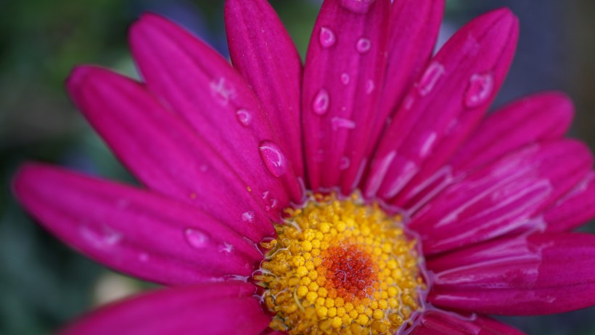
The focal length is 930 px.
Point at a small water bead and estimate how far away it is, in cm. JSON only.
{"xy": [273, 158], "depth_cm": 8.4}
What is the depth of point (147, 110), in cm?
7.4
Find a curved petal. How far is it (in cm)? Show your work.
Pixel: (133, 227)
Endpoints: (14, 186), (251, 269)
Size in pixels = sqrt((251 - 14)^2 + (269 - 186)^2) = 251 px
Real size: about 2.0 cm
Depth = focal length * real size / size in pixels = 930 * 2.0 / 251 = 7.4 cm
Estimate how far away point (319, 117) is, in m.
0.089
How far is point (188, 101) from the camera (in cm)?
7.7
